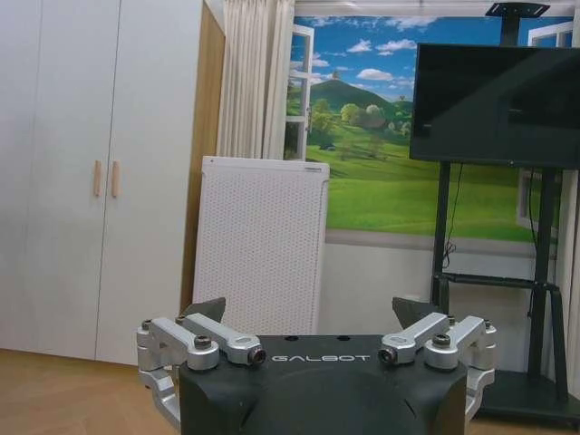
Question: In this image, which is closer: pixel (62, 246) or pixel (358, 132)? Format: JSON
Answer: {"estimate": "pixel (62, 246)"}

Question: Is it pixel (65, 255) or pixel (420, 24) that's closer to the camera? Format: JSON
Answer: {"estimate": "pixel (65, 255)"}

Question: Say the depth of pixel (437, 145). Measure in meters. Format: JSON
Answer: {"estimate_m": 1.69}

